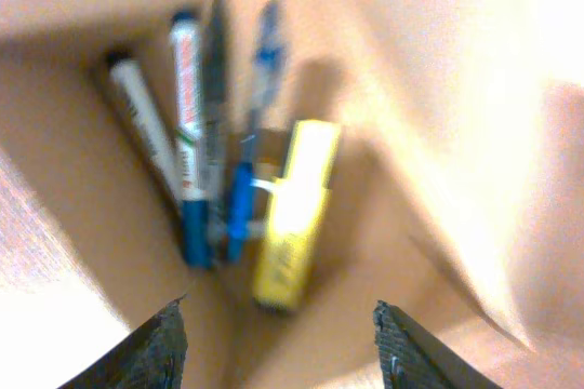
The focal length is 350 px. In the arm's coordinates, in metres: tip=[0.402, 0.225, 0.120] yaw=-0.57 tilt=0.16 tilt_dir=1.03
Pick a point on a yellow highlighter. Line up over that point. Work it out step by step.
Yellow highlighter: pixel (300, 190)
Where the gripper would land: (285, 202)
Offset right in the picture ≈ 0.008 m
Offset up in the picture ≈ 0.008 m
Picture right, in the arm's axes = (cos(yaw), sin(yaw)) = (cos(-0.57), sin(-0.57)) = (0.842, -0.540)
Picture up, in the arm's axes = (-sin(yaw), cos(yaw)) = (0.540, 0.842)
Move = offset right × picture right + offset up × picture up = 0.008 × (0.842, -0.540) + 0.008 × (0.540, 0.842) = (0.011, 0.002) m
New position = tip + move = (0.402, 0.225) + (0.011, 0.002) = (0.413, 0.227) m
Length of the move = √(0.011² + 0.002²) = 0.011 m
Lined up before the move (within 0.02 m)? 0.011 < 0.02, so yes
